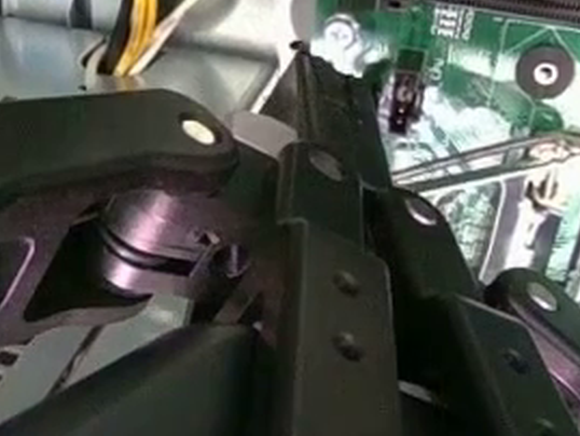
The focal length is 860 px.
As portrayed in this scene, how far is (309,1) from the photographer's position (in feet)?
0.628

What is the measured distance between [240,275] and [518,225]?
101mm

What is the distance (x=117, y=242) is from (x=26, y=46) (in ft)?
0.334

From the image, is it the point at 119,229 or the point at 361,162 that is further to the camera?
the point at 361,162

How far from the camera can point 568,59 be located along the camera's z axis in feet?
0.574

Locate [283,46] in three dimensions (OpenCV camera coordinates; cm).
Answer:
(-0.2, -4.0, 19.9)

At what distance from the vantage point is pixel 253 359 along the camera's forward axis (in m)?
0.086

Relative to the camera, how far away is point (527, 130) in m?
0.185

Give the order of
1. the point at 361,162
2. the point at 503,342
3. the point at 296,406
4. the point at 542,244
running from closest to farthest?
the point at 296,406
the point at 503,342
the point at 361,162
the point at 542,244

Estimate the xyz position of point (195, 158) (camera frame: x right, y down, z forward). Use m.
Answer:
(-0.012, -0.008, 0.107)

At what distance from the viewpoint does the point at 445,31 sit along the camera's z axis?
0.584 feet

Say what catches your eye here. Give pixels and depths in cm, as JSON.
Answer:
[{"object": "thin metal lever", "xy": [499, 162], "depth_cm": 18.9}]

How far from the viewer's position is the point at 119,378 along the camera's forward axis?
0.250 feet

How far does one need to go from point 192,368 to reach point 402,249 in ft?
0.149

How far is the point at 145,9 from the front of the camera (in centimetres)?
16.4

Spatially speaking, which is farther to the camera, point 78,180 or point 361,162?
point 361,162

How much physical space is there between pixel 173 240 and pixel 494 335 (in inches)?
1.66

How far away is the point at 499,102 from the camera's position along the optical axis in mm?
183
